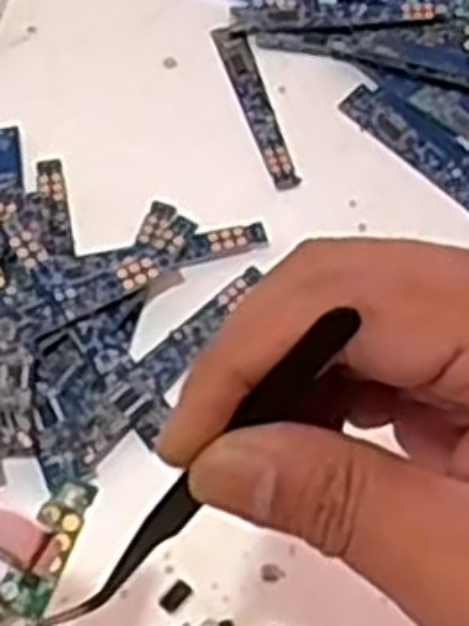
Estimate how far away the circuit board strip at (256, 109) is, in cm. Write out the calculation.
Edges: (224, 28), (289, 189)
Real size ≈ 7.6 cm
Apparent size = √((289 − 224)² + (189 − 28)²) = 174 px
Focal length ≈ 1180 px
Depth = focal length × real size ÷ apparent size = 1180 × 7.6 ÷ 174 = 51.5 cm
